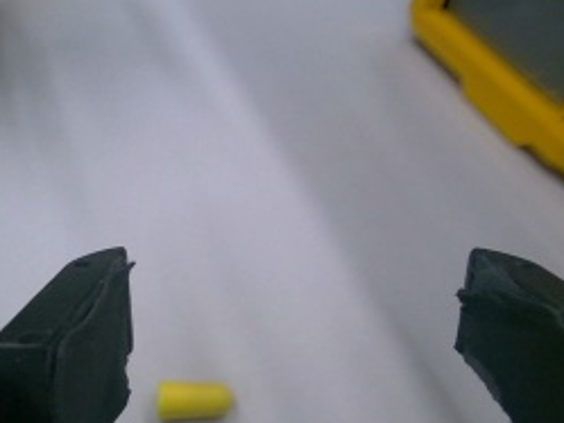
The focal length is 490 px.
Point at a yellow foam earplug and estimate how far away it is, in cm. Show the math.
Location: (189, 399)
Opposite edges: (157, 400), (232, 400)
Size in the image = 232 − 157 = 75 px
True size ≈ 2.4 cm
Distance = focal length × true size ÷ size in the image = 490 × 2.4 ÷ 75 = 15.7 cm
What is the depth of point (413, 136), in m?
0.27
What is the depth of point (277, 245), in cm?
21.5
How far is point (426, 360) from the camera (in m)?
0.19
